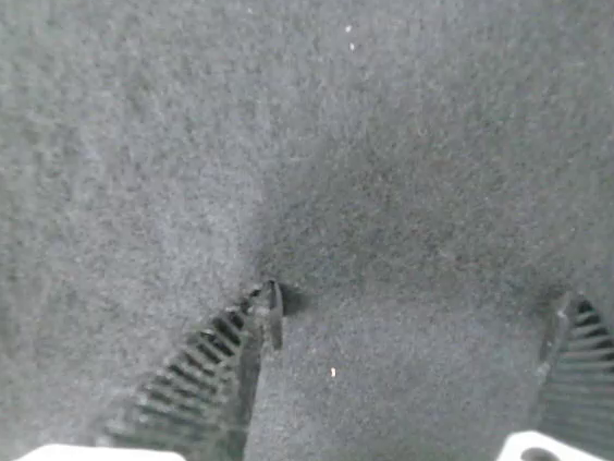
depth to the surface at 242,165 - 10.8 centimetres
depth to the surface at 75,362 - 12.8 centimetres
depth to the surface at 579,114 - 10.4 centimetres
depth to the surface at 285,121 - 10.5 centimetres
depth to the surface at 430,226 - 11.4 centimetres
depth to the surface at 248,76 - 10.1 centimetres
